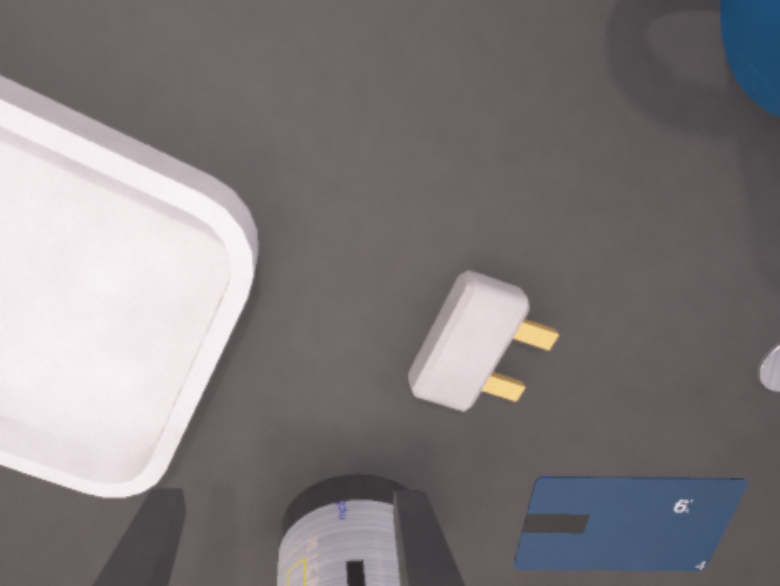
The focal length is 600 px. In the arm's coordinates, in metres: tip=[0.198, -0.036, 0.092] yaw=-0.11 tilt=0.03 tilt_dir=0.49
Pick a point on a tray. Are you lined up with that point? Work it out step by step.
Tray: pixel (4, 269)
Going straight down, the gripper lands at: (296, 335)
Offset right in the image ≈ -0.094 m
Offset up in the image ≈ 0.028 m
Image right, in the arm's axes = (cos(yaw), sin(yaw)) = (cos(-0.11), sin(-0.11)) = (0.994, -0.110)
Image up, in the arm's axes = (-sin(yaw), cos(yaw)) = (0.110, 0.994)
Move = offset right * image right + offset up * image up = -0.094 * (0.994, -0.110) + 0.028 * (0.110, 0.994) = (-0.090, 0.038) m
Goal = tip + move = (0.198, -0.036) + (-0.090, 0.038) = (0.108, 0.002) m
Distance to move = sqrt((-0.090)^2 + 0.038^2) = 0.098 m
Lined up (within 0.02 m)? 0.098 >= 0.02, so no
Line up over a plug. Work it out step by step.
Plug: pixel (475, 342)
Going straight down, the gripper lands at: (296, 335)
Offset right in the image ≈ 0.059 m
Offset up in the image ≈ 0.004 m
Image right, in the arm's axes = (cos(yaw), sin(yaw)) = (cos(-0.11), sin(-0.11)) = (0.994, -0.110)
Image up, in the arm's axes = (-sin(yaw), cos(yaw)) = (0.110, 0.994)
Move = offset right * image right + offset up * image up = 0.059 * (0.994, -0.110) + 0.004 * (0.110, 0.994) = (0.059, -0.003) m
Goal = tip + move = (0.198, -0.036) + (0.059, -0.003) = (0.257, -0.039) m
Distance to move = sqrt(0.059^2 + (-0.003)^2) = 0.059 m
Lined up already (within 0.02 m)? 0.059 >= 0.02, so no
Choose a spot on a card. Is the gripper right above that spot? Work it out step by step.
Card: pixel (626, 523)
Going straight down, the gripper lands at: (296, 335)
Offset right in the image ≈ 0.137 m
Offset up in the image ≈ -0.093 m
Image right, in the arm's axes = (cos(yaw), sin(yaw)) = (cos(-0.11), sin(-0.11)) = (0.994, -0.110)
Image up, in the arm's axes = (-sin(yaw), cos(yaw)) = (0.110, 0.994)
Move = offset right * image right + offset up * image up = 0.137 * (0.994, -0.110) + (-0.093) * (0.110, 0.994) = (0.126, -0.108) m
Goal = tip + move = (0.198, -0.036) + (0.126, -0.108) = (0.324, -0.144) m
Distance to move = sqrt(0.126^2 + (-0.108)^2) = 0.166 m
Lined up (within 0.02 m)? 0.166 >= 0.02, so no
